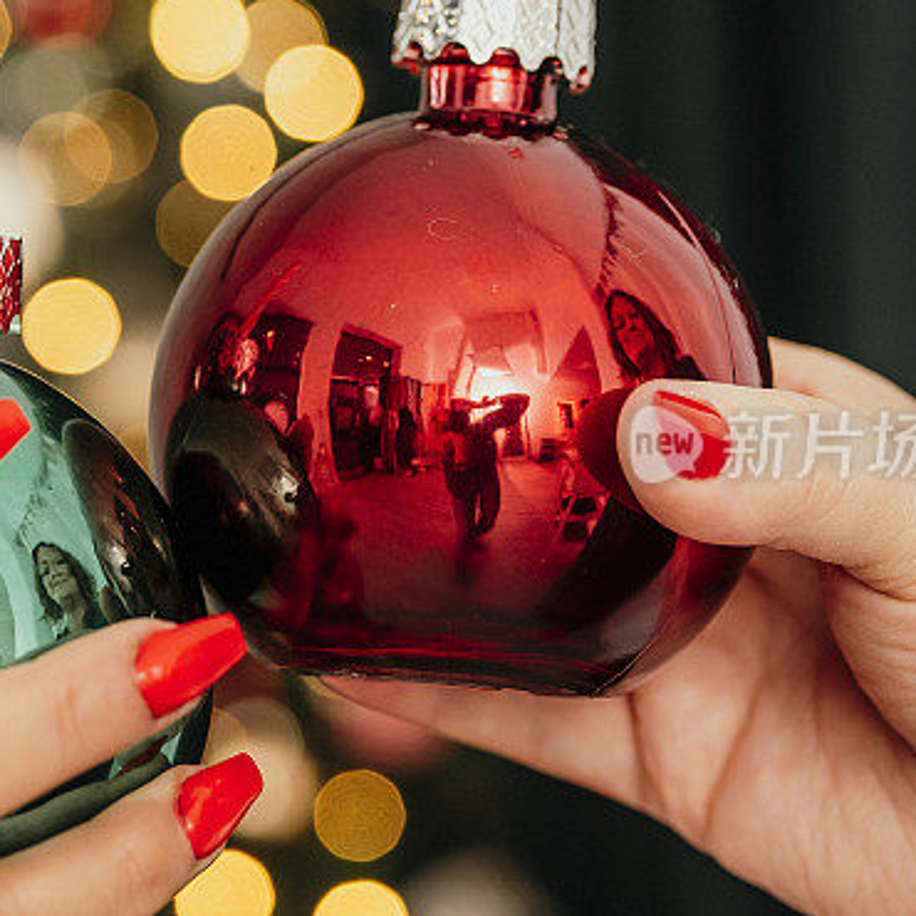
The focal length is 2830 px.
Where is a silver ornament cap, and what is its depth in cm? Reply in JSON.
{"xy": [496, 21], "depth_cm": 41.2}
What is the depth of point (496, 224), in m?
0.39
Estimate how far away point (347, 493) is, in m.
0.39
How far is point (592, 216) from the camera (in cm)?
39.4
